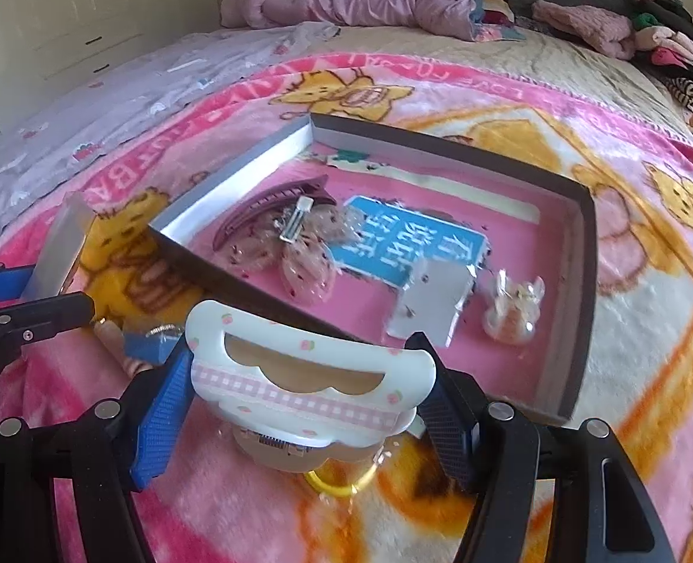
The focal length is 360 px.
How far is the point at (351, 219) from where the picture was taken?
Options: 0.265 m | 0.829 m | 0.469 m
0.265 m

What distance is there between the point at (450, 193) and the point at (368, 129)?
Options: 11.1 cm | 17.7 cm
11.1 cm

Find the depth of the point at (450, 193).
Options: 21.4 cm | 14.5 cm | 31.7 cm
31.7 cm

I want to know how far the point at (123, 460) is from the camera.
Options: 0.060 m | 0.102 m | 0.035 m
0.060 m

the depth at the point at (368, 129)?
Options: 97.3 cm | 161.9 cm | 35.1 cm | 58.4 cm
35.1 cm

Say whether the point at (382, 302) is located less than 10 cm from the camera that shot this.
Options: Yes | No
No

